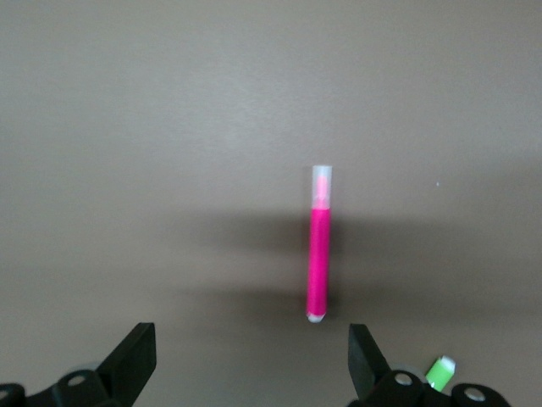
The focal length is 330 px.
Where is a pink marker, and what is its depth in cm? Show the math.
Pixel: (320, 214)
Edge pixels: (315, 322), (323, 166)
Apparent span = √((323 - 315)² + (322 - 166)²) = 156 px
Actual span ≈ 13.6 cm
Depth = focal length · actual span / apparent span = 330 · 13.6 / 156 = 28.8 cm
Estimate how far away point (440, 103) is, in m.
0.267
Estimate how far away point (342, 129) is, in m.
0.271
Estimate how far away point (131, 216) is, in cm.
28.3
